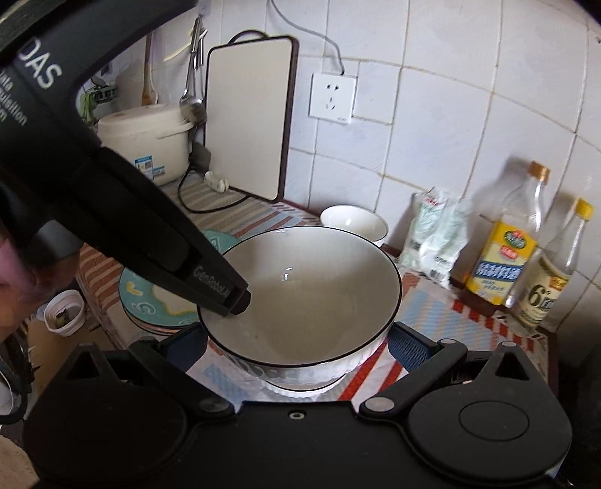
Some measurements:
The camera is 293 millimeters above the tabletop.
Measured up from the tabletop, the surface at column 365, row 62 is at 324 millimeters.
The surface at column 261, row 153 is 109 millimeters above the tabletop.
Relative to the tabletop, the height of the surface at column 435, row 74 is 328 millimeters.
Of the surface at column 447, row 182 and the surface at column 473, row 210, the surface at column 473, row 210 is lower.
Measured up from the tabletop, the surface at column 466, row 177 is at 178 millimeters.
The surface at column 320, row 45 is 349 millimeters above the tabletop.
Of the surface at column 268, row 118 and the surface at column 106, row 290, the surface at column 268, row 118 is higher.
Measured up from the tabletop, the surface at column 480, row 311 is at 0 millimeters.
